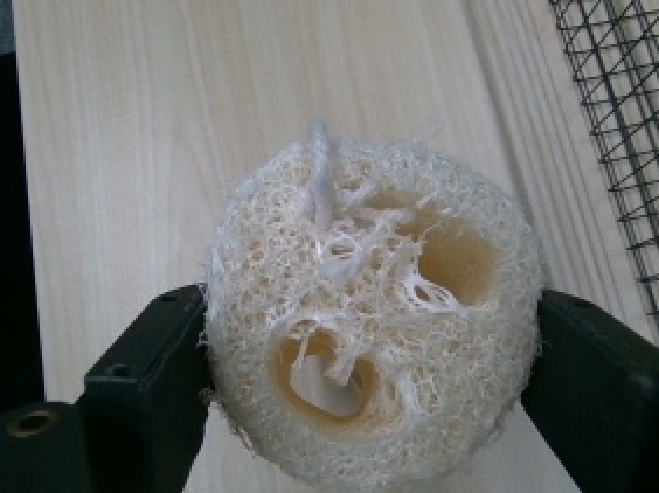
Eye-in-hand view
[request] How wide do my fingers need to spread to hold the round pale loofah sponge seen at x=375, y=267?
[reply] around 5 centimeters
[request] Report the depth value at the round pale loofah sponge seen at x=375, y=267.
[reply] around 7 centimeters
